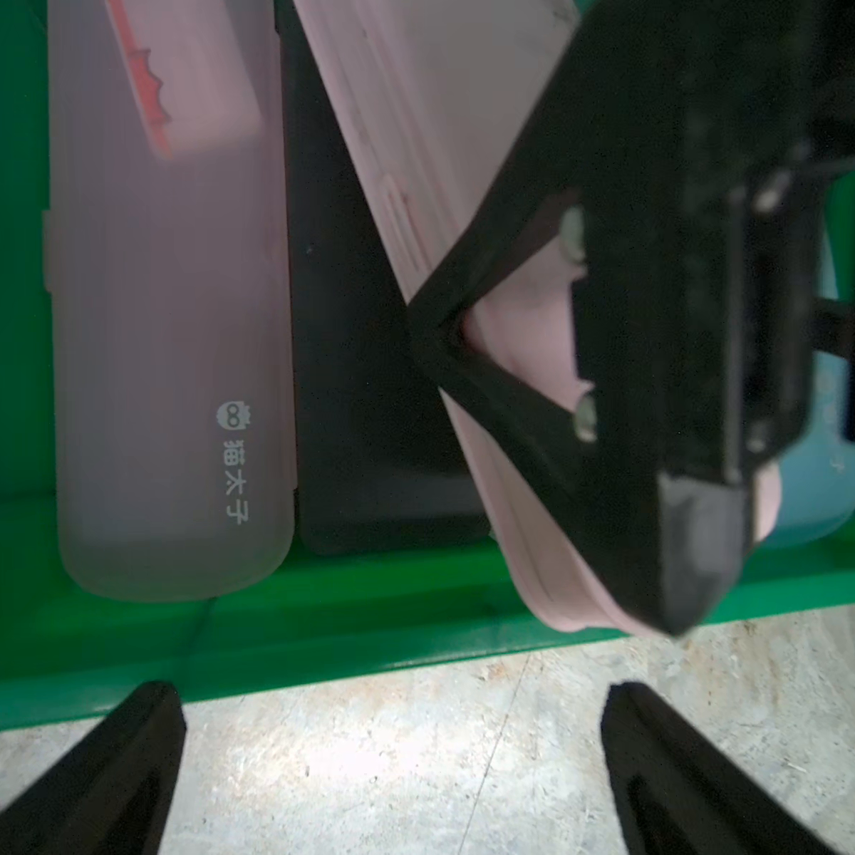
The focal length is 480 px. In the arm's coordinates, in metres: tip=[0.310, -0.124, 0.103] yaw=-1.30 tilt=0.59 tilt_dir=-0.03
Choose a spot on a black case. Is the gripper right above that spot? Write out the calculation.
Black case: pixel (360, 407)
Where the gripper would land: (370, 644)
Offset right in the image ≈ 0.001 m
Offset up in the image ≈ 0.064 m
Image right, in the arm's axes = (cos(yaw), sin(yaw)) = (cos(-1.30), sin(-1.30)) = (0.267, -0.964)
Image up, in the arm's axes = (-sin(yaw), cos(yaw)) = (0.964, 0.267)
Move = offset right × image right + offset up × image up = 0.001 × (0.267, -0.964) + 0.064 × (0.964, 0.267) = (0.062, 0.016) m
Target = tip + move = (0.310, -0.124) + (0.062, 0.016) = (0.372, -0.108) m
Length of the move = √(0.062² + 0.016²) = 0.064 m
Lined up (within 0.02 m)? 0.064 ≥ 0.02, so no
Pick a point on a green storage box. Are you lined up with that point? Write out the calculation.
Green storage box: pixel (236, 667)
Where the gripper would land: (370, 644)
Offset right in the image ≈ -0.035 m
Offset up in the image ≈ -0.004 m
Image right, in the arm's axes = (cos(yaw), sin(yaw)) = (cos(-1.30), sin(-1.30)) = (0.267, -0.964)
Image up, in the arm's axes = (-sin(yaw), cos(yaw)) = (0.964, 0.267)
Move = offset right × image right + offset up × image up = -0.035 × (0.267, -0.964) + (-0.004) × (0.964, 0.267) = (-0.013, 0.033) m
Target = tip + move = (0.310, -0.124) + (-0.013, 0.033) = (0.297, -0.091) m
Length of the move = √((-0.013)² + 0.033²) = 0.035 m
Lined up (within 0.02 m)? 0.035 ≥ 0.02, so no
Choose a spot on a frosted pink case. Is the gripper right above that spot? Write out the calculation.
Frosted pink case: pixel (168, 333)
Where the gripper would land: (370, 644)
Offset right in the image ≈ -0.062 m
Offset up in the image ≈ 0.086 m
Image right, in the arm's axes = (cos(yaw), sin(yaw)) = (cos(-1.30), sin(-1.30)) = (0.267, -0.964)
Image up, in the arm's axes = (-sin(yaw), cos(yaw)) = (0.964, 0.267)
Move = offset right × image right + offset up × image up = -0.062 × (0.267, -0.964) + 0.086 × (0.964, 0.267) = (0.066, 0.083) m
Target = tip + move = (0.310, -0.124) + (0.066, 0.083) = (0.376, -0.041) m
Length of the move = √(0.066² + 0.083²) = 0.106 m
Lined up (within 0.02 m)? 0.106 ≥ 0.02, so no
